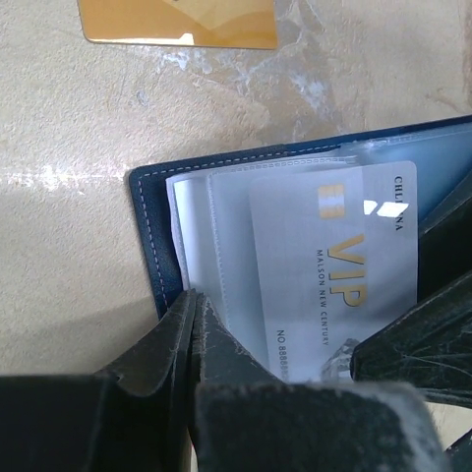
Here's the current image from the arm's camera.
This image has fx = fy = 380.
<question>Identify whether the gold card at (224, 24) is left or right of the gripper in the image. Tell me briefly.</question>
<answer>Right, that's it.</answer>
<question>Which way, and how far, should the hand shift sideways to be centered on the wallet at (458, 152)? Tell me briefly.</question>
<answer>Roughly 3.7 in to the right for the wallet at (458, 152).</answer>
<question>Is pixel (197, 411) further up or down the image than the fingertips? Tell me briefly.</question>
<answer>Pixel (197, 411) is further down in the image.</answer>
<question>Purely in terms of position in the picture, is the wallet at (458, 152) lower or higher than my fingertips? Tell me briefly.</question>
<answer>In the picture, the wallet at (458, 152) appears higher than the fingertips.</answer>
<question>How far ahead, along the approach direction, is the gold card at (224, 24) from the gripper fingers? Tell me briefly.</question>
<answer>Approx. 3.5 in.</answer>
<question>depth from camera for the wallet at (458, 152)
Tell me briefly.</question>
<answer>5.3 in, roughly.</answer>
